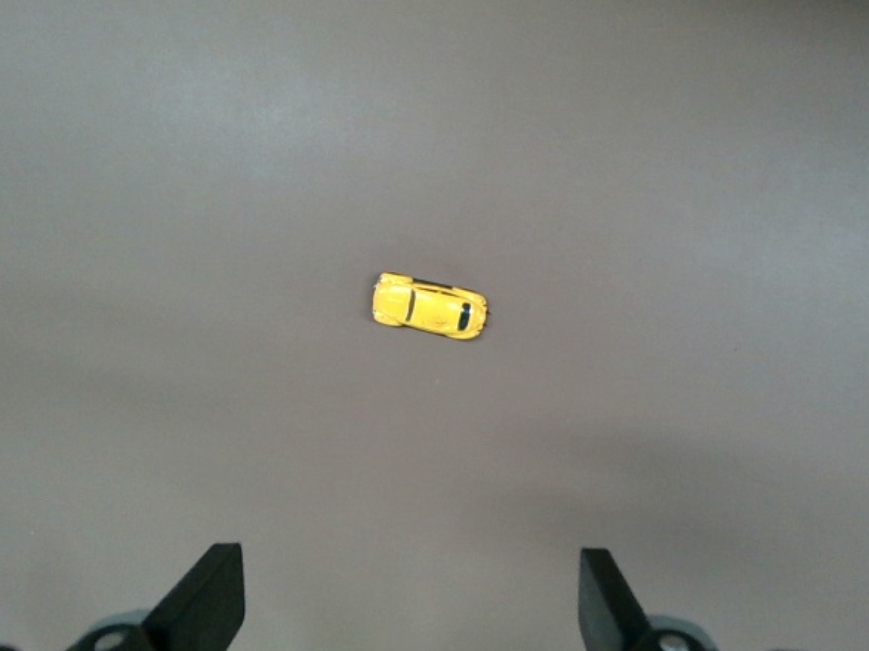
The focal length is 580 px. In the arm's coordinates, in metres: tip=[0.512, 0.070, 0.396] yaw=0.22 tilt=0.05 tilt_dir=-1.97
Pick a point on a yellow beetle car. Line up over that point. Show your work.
Yellow beetle car: pixel (406, 301)
Where the gripper would land: (449, 349)
Gap right in the picture: about -0.038 m
Gap up in the picture: about 0.050 m
Picture right, in the arm's axes = (cos(yaw), sin(yaw)) = (cos(0.22), sin(0.22)) = (0.976, 0.218)
Picture up, in the arm's axes = (-sin(yaw), cos(yaw)) = (-0.218, 0.976)
Move = gap right * picture right + gap up * picture up = -0.038 * (0.976, 0.218) + 0.050 * (-0.218, 0.976) = (-0.048, 0.041) m
Goal = tip + move = (0.512, 0.070) + (-0.048, 0.041) = (0.464, 0.111) m
Length of the move = sqrt((-0.048)^2 + 0.041^2) = 0.063 m
Lined up before the move (within 0.02 m)? 0.063 >= 0.02, so no
